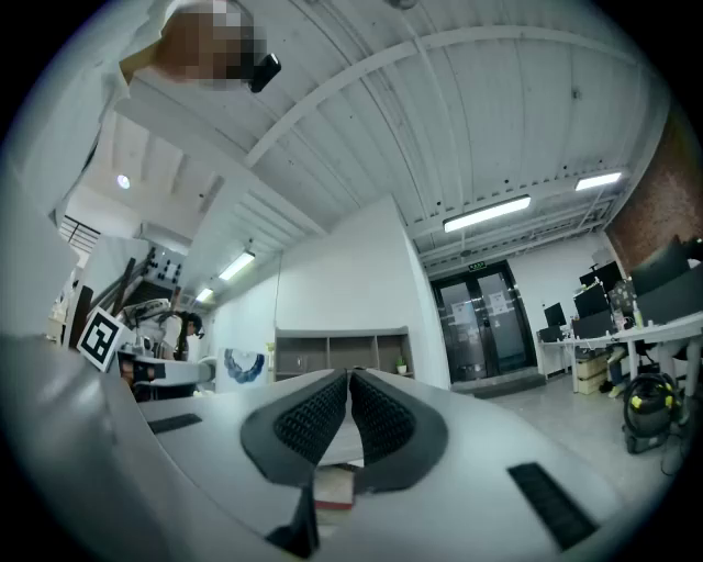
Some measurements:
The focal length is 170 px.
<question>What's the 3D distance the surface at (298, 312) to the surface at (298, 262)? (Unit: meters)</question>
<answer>Approximately 0.751 m.</answer>
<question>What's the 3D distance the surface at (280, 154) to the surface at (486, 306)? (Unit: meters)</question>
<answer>Approximately 4.394 m.</answer>
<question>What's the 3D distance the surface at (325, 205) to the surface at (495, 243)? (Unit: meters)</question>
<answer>Approximately 3.451 m.</answer>
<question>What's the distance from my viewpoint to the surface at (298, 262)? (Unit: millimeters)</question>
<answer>Approximately 2325 mm.</answer>
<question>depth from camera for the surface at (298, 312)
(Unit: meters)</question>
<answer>Approximately 1.987 m.</answer>
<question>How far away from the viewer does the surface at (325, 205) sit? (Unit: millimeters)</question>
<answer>Approximately 1948 mm.</answer>
